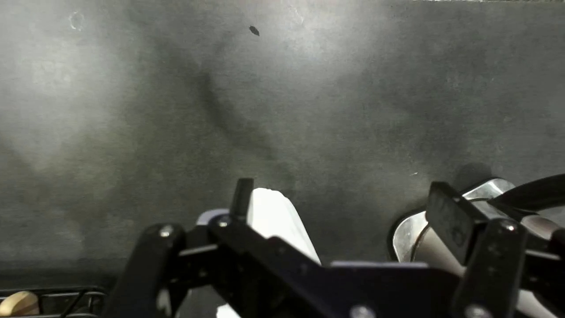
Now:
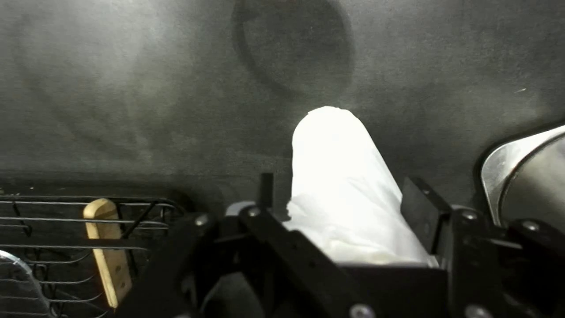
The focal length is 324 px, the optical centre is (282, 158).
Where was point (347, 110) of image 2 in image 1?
[277, 191]
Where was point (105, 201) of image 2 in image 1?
[26, 294]
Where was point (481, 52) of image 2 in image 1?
[381, 144]
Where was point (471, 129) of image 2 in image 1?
[381, 205]
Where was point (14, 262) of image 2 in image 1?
out of view
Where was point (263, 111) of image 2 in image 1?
[201, 193]
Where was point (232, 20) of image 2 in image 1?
[175, 115]
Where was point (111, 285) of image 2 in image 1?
out of view
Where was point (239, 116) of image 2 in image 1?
[177, 198]
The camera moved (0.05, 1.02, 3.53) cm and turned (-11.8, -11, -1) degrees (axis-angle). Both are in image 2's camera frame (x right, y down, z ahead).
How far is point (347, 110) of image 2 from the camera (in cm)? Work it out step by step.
In image 1: (277, 191)
Lens distortion: small
With the camera's turn undone = (277, 191) rotated by (11.8, 11, 1) degrees = (340, 124)
Shift in y = 124 - 110 = 14 px
Pixels from centre = 124 - 158 = -34 px
Depth = (focal length * move down - pixels from centre * move ahead) / shift = (324 * 1.02 - (-34) * 3.53) / 14 = (330.48 - (-120.02)) / 14 = 450.5 / 14 = 32.2 cm
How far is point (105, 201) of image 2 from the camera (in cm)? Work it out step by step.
In image 1: (26, 294)
Lens distortion: small
With the camera's turn undone = (26, 294) rotated by (11.8, 11, 1) degrees = (124, 207)
Shift in x = 124 - 105 = 19 px
Pixels from centre = 124 - 282 = -158 px
Depth = (focal length * move right - pixels from centre * move ahead) / shift = (324 * 0.05 - (-158) * 3.53) / 19 = (16.2 - (-557.74)) / 19 = 573.94 / 19 = 30.2 cm
